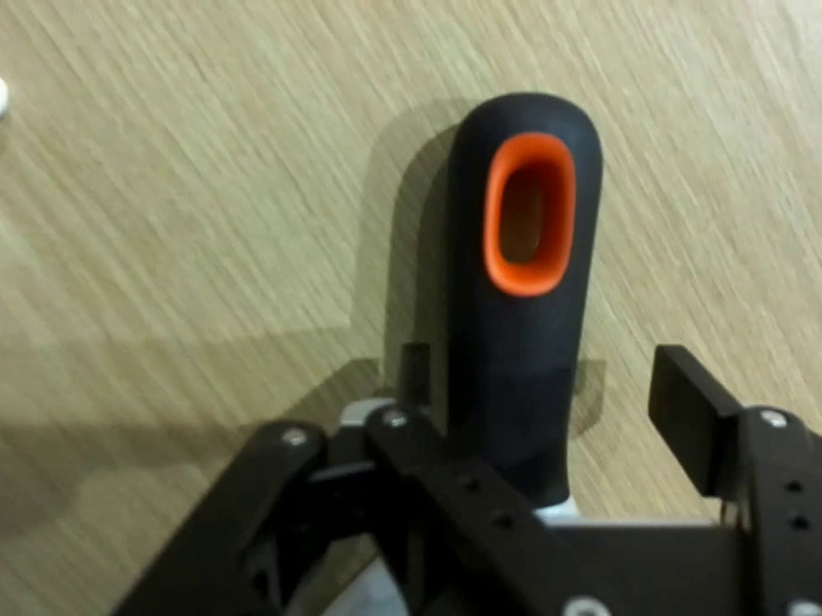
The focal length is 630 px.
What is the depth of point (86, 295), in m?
0.180
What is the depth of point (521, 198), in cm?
16.1
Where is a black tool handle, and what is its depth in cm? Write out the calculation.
Position in the image: (522, 351)
Endpoints: (447, 290), (585, 305)
Apparent size = sqrt((585 - 447)**2 + (305 - 290)**2) = 139 px
Actual size ~ 3.6 cm
Distance = focal length * actual size / apparent size = 630 * 3.6 / 139 = 16.3 cm
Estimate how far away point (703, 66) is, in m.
0.166
